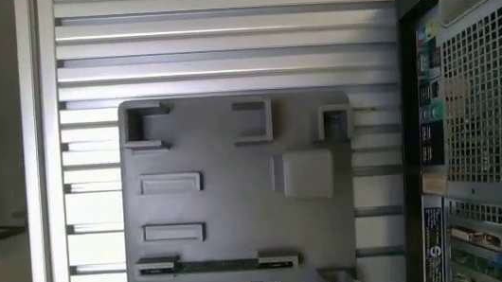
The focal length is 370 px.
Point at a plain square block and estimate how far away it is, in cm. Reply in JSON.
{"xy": [308, 173], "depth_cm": 21.2}
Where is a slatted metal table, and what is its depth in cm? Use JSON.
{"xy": [218, 33], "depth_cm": 35.7}
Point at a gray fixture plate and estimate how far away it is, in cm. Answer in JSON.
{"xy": [237, 213], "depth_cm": 34.9}
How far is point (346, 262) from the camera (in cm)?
35.4
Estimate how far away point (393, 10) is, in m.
0.355
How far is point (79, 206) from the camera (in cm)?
35.8
